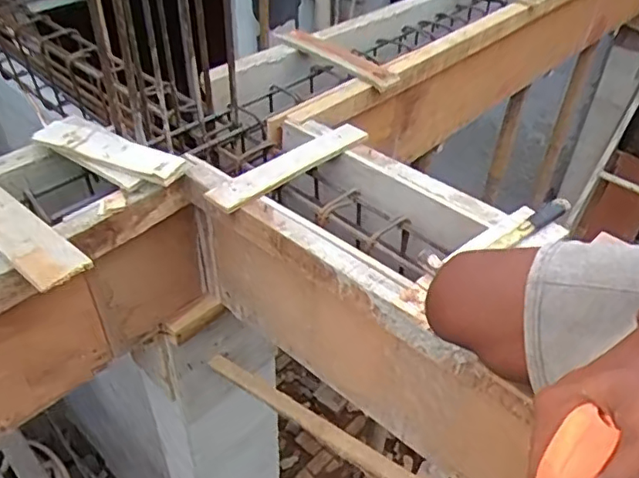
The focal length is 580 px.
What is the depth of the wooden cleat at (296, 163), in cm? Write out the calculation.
Edge pixels: (215, 204), (356, 128)
Real size ≈ 27.8 cm
Size in pixels = √((356 − 215)² + (204 − 128)²) = 160 px
Depth = focal length × real size / size in pixels = 580 × 27.8 / 160 = 100.8 cm
